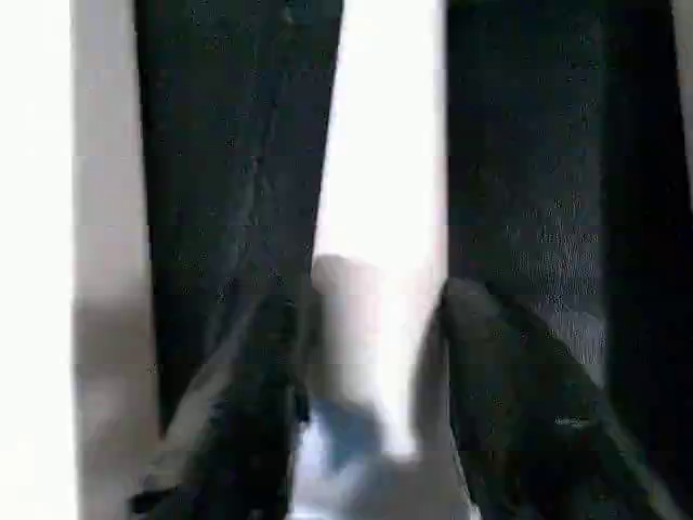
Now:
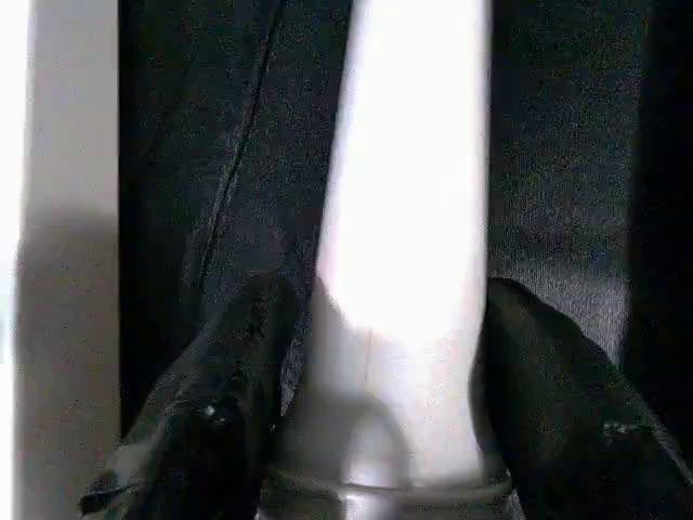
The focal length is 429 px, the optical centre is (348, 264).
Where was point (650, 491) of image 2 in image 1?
on the gripper
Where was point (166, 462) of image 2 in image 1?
on the gripper
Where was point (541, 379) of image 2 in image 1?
on the gripper
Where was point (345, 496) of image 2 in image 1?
out of view
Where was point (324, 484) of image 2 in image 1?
out of view
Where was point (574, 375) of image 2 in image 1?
on the gripper
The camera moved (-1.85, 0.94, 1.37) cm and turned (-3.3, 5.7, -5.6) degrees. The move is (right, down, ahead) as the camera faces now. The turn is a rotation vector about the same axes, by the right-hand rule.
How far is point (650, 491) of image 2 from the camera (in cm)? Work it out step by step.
In image 1: it moves with the camera, so can't triangulate
Estimated depth ≈ 5.2 cm
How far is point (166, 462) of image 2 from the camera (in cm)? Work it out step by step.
In image 1: it moves with the camera, so can't triangulate
Estimated depth ≈ 5.2 cm
